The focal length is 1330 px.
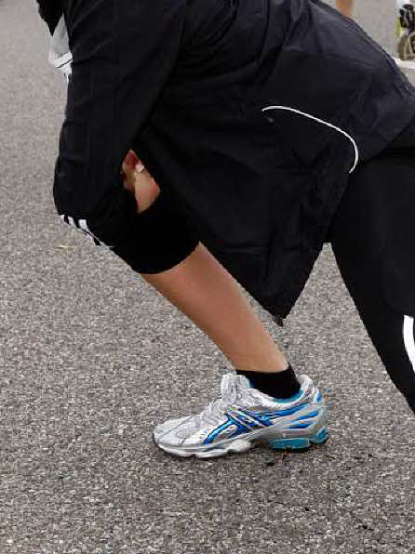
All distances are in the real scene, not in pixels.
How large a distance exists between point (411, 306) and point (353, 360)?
152 centimetres

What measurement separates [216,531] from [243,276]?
0.66 metres

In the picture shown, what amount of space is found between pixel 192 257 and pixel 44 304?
1.52 meters

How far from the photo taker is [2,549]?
8.95 ft

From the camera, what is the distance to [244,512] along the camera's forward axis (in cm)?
283

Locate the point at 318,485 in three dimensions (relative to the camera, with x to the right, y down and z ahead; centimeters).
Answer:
(24, 46, 294)

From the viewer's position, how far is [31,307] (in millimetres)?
4250

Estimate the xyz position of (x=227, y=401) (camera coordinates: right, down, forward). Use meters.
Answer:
(0.05, 0.28, 3.03)

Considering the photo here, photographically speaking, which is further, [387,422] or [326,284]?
[326,284]

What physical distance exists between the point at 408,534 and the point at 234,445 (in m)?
0.53

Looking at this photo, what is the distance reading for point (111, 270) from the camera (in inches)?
182

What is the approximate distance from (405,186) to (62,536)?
1.07 m

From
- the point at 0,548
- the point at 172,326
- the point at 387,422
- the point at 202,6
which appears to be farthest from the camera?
the point at 172,326

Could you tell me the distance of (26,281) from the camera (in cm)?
453

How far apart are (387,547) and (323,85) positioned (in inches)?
38.1

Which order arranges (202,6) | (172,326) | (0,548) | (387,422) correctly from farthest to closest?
(172,326)
(387,422)
(0,548)
(202,6)

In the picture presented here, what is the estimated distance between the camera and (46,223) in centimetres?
527

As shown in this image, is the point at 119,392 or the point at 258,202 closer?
the point at 258,202

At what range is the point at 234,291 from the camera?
2909 mm

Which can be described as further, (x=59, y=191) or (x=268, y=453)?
(x=268, y=453)

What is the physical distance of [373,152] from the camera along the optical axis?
2.23 meters

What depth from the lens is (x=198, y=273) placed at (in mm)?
2847

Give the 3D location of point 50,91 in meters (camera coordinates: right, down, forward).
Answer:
(-0.95, -1.13, 8.07)
